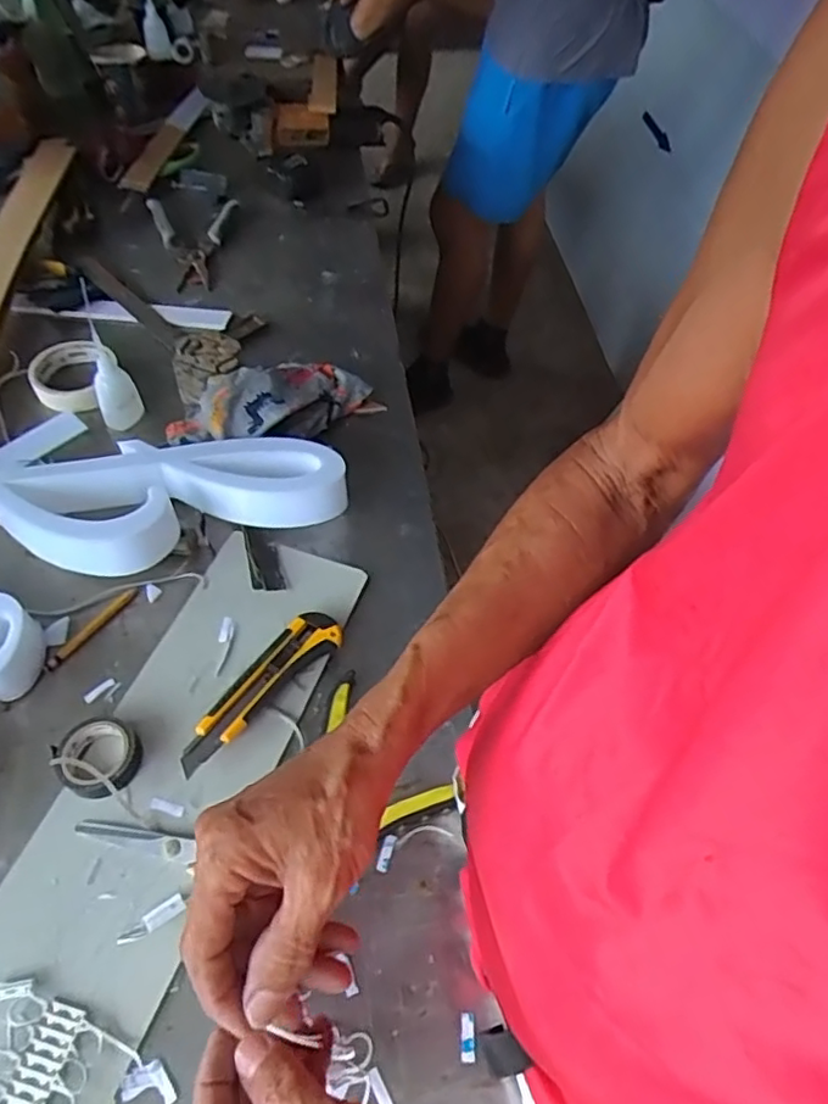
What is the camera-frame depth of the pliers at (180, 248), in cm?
93.1
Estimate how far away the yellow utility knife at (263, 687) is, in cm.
55.8
